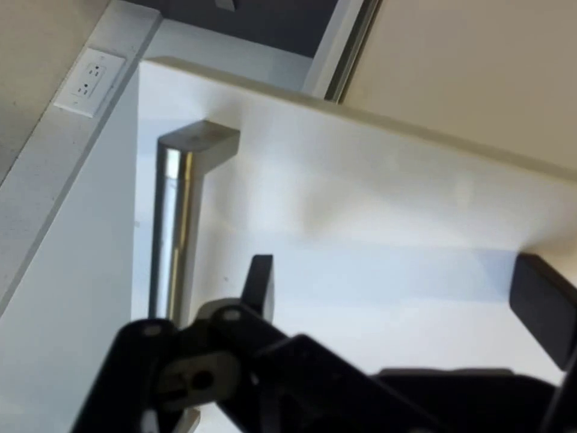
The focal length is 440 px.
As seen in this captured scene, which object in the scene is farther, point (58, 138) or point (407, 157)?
point (58, 138)

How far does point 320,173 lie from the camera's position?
161 mm

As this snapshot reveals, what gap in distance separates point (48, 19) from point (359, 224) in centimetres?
82.3

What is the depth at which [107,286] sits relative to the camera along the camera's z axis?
2.399 feet

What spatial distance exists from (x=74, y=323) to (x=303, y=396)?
28.82 inches

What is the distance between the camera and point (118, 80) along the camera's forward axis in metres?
0.852

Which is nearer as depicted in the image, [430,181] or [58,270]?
[430,181]

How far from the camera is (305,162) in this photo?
16.1 centimetres

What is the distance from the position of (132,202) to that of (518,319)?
0.714 metres

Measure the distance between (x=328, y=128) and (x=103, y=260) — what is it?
68.1cm

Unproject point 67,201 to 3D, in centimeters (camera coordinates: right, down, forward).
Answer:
(-38.4, -2.7, 78.6)

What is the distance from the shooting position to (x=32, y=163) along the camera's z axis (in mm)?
803

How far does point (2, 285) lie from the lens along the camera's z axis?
739mm

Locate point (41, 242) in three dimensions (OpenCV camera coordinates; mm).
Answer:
(-418, 43, 765)

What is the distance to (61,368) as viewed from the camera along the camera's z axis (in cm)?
69.4

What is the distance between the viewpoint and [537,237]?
0.150 meters

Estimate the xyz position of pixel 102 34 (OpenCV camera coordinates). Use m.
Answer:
(-0.364, -0.357, 0.883)

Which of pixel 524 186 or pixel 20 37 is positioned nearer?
pixel 524 186

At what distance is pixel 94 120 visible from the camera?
2.713 ft

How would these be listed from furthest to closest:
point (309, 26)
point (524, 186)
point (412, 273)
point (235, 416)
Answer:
point (309, 26)
point (412, 273)
point (524, 186)
point (235, 416)

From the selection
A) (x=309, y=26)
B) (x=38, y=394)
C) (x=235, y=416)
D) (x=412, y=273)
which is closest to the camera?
(x=235, y=416)

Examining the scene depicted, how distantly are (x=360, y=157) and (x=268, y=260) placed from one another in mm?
49

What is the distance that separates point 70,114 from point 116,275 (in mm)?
323
